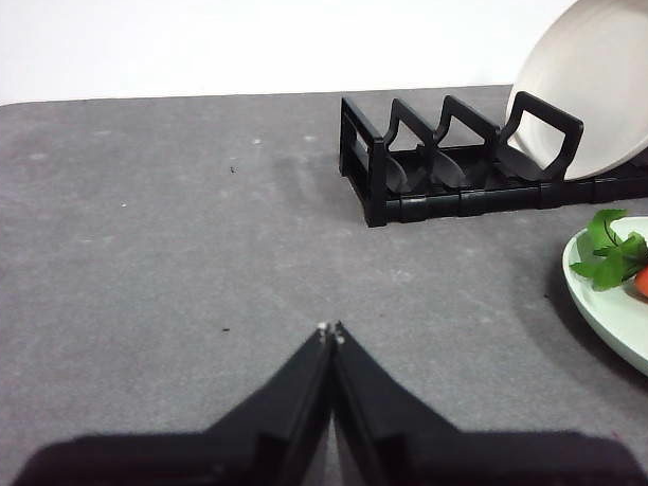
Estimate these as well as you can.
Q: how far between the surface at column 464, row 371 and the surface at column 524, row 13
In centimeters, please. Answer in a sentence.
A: From the surface at column 464, row 371 to the surface at column 524, row 13 it is 68.0 cm.
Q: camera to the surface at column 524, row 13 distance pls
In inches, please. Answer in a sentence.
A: Seen from the camera, the surface at column 524, row 13 lies at a depth of 29.5 in.
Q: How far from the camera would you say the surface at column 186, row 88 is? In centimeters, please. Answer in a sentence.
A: The surface at column 186, row 88 sits 71.7 cm from the camera.
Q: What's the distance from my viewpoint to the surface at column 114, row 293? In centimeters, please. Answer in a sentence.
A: From the lens, the surface at column 114, row 293 is about 33.3 cm away.
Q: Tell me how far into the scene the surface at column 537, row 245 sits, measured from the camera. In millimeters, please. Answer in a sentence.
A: From the viewpoint of this photo, the surface at column 537, row 245 is 392 mm away.
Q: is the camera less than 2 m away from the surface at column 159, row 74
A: yep
